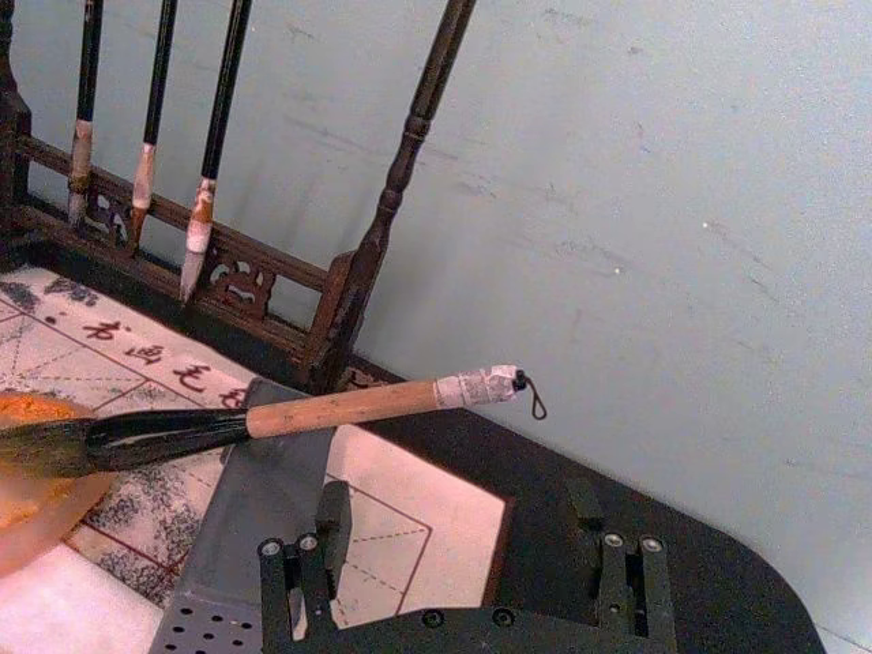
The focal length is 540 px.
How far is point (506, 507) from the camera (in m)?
0.35
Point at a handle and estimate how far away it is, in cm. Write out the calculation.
Pixel: (488, 384)
Endpoints: (247, 426), (518, 380)
Size in pixels = √((518 − 247)² + (426 − 380)²) = 275 px
Actual size ≈ 11.5 cm
Distance from the camera = focal length × actual size / size in pixels = 540 × 11.5 / 275 = 22.6 cm
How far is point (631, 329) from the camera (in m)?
0.40
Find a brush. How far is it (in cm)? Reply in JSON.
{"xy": [200, 214], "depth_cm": 30.5}
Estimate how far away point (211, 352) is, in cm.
38.8
